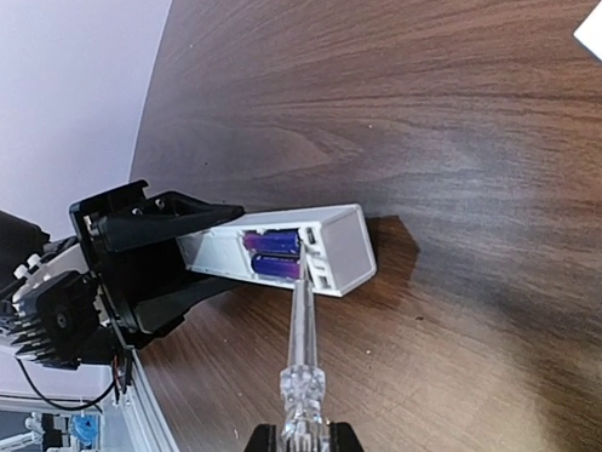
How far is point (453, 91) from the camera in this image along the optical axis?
13.5 centimetres

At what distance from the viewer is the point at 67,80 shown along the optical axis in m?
0.664

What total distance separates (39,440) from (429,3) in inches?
62.90

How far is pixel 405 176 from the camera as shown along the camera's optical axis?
0.498 feet

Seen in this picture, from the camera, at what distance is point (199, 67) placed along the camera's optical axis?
0.417 metres

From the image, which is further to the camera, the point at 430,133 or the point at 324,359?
the point at 324,359

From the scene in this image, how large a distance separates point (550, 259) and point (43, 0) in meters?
0.888

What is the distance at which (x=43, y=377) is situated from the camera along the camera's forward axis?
0.721 m

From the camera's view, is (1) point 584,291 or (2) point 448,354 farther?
(2) point 448,354

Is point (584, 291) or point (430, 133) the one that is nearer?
point (584, 291)

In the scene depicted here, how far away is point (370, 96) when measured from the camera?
0.572 ft

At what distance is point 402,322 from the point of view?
0.143 metres

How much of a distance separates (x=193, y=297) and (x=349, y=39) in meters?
0.161

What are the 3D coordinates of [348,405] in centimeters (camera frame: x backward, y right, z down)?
(-16.1, 2.0, 7.5)

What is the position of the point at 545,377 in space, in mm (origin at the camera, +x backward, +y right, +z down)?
(-95, 68, 42)

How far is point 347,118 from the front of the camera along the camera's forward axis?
0.186 meters

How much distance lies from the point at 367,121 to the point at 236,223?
7.7 centimetres

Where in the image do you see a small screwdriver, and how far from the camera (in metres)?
[299,347], 0.113 metres
